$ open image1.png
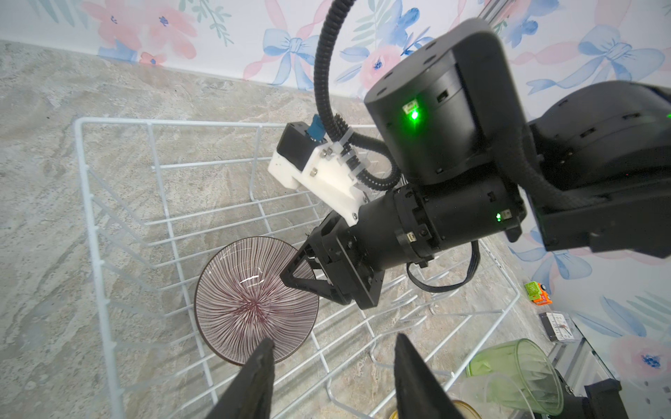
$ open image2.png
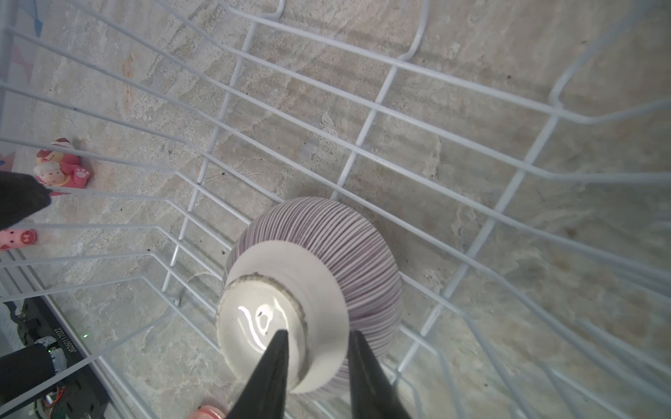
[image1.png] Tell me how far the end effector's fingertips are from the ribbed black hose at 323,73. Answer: 0.130 meters
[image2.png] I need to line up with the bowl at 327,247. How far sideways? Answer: 0.006 meters to the right
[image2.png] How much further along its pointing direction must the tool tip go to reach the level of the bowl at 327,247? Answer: 0.030 meters
